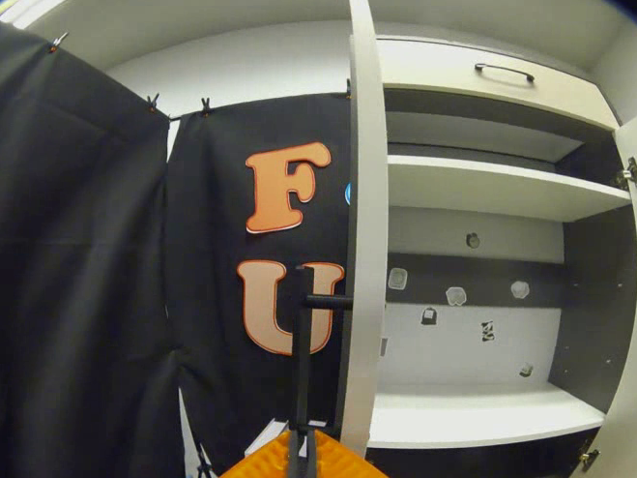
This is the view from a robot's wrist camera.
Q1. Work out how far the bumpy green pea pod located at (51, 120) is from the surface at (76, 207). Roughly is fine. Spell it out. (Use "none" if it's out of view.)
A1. none

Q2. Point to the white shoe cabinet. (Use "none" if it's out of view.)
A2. (477, 417)

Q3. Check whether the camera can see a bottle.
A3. no

